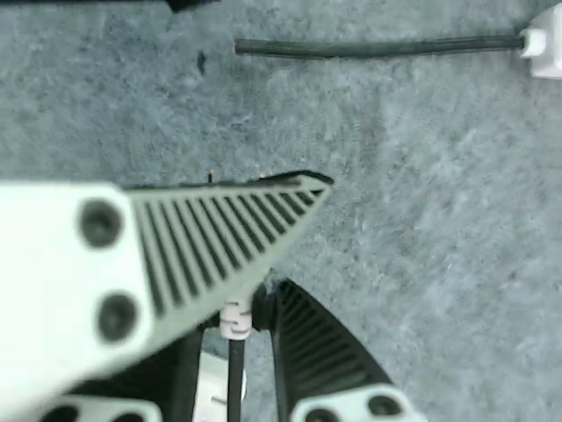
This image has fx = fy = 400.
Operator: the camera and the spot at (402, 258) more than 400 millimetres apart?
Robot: no
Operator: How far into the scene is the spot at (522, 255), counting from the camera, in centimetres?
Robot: About 19.8 centimetres from the camera.
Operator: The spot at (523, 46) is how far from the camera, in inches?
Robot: Depth: 7.5 inches.
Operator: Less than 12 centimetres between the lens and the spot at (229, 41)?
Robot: no
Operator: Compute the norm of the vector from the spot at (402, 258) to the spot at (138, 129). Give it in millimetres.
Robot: About 142 millimetres.
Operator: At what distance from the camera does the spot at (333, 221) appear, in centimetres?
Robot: Around 19.4 centimetres.
